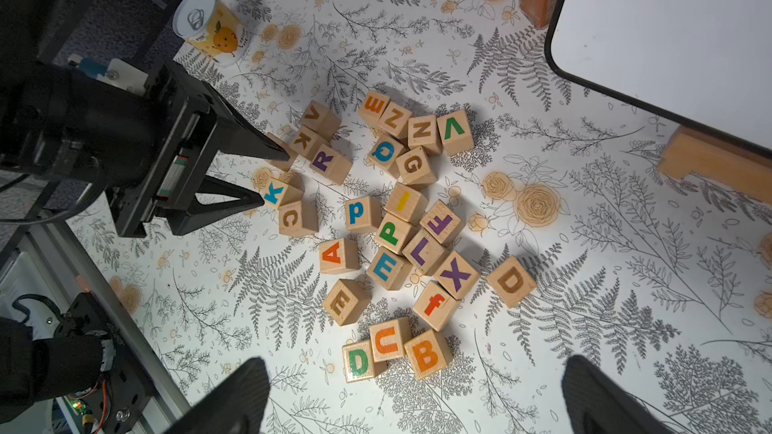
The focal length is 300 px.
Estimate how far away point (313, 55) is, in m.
0.419
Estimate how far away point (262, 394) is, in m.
0.094
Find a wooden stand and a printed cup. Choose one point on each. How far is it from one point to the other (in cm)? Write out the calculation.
Wooden stand: pixel (761, 180), depth ~ 19.7 cm
Printed cup: pixel (207, 24), depth ~ 41.0 cm
Offset across the image ~ 54.7 cm
Depth offset = 41.0 - 19.7 = 21.3 cm
Straight-line distance = sqrt(offset across the image**2 + depth offset**2) = sqrt(54.7**2 + 21.3**2) = 58.7 cm
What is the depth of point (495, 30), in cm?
34.4
